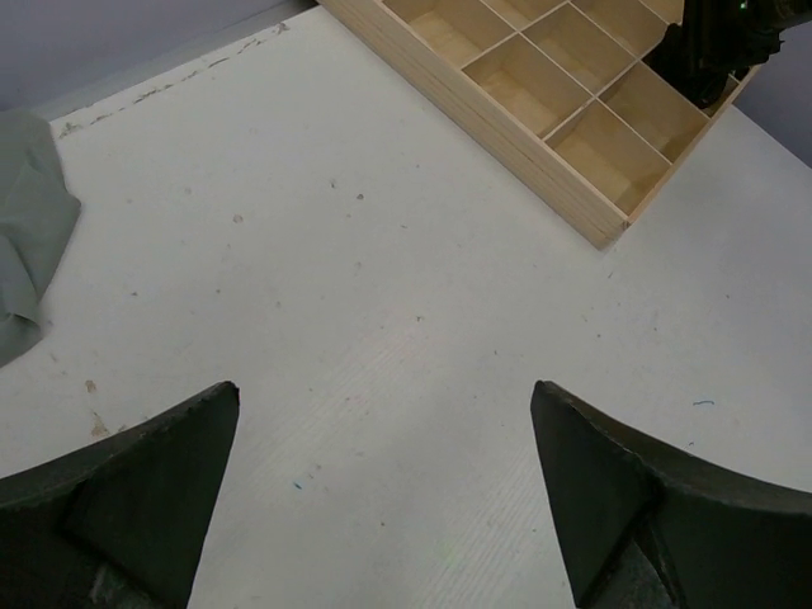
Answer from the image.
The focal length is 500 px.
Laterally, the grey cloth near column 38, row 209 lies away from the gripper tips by 26.2 centimeters left.
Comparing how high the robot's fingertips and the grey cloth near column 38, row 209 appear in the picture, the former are lower.
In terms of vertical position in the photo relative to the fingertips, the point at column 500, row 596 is further down.
